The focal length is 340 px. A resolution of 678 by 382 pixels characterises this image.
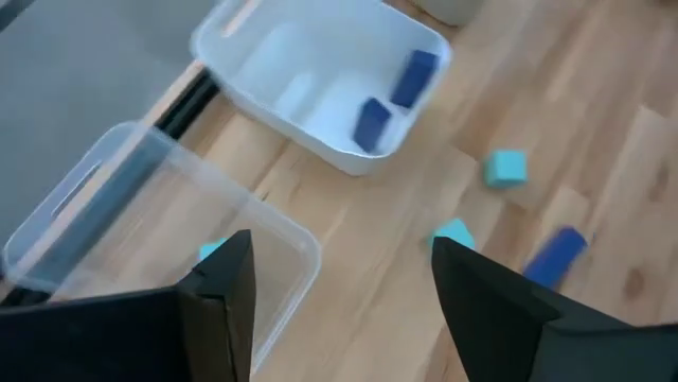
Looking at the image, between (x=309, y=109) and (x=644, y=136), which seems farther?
(x=644, y=136)

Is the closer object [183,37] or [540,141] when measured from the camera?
[540,141]

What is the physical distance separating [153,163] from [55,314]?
34.1cm

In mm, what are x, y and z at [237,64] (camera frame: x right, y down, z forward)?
(-110, -138, 363)

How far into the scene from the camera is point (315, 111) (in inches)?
14.40

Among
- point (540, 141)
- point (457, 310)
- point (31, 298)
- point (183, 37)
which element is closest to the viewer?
point (457, 310)

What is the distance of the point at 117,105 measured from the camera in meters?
1.256

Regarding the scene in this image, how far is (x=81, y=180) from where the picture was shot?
271mm

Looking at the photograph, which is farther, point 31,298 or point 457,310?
point 31,298

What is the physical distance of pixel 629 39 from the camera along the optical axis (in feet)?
1.391

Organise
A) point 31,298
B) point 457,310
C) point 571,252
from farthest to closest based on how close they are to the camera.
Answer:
1. point 571,252
2. point 31,298
3. point 457,310

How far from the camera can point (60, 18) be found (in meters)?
1.323

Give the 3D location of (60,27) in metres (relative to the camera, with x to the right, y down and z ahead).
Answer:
(-1.085, -0.646, 1.314)

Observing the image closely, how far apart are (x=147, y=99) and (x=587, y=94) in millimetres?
1357

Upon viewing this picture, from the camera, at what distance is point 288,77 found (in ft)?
1.223

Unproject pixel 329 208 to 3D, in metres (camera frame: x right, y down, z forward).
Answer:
(-0.011, 0.014, 0.345)

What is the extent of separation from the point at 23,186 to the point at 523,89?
1.514 meters

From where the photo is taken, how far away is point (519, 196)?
1.191ft

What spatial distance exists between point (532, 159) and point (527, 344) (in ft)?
1.200

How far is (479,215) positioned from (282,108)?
0.235m

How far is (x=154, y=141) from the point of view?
1.065 ft

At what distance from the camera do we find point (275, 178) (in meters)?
0.348

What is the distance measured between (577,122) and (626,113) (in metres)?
0.065
